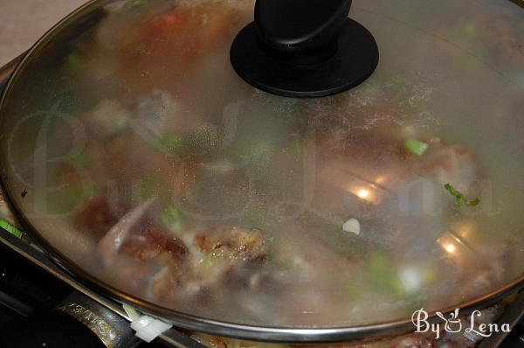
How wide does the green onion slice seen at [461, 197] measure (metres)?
Around 0.006 m across.

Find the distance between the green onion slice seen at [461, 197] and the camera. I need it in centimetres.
I'd estimate 44.2 cm.

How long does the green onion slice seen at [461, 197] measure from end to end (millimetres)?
My estimate is 17 mm.

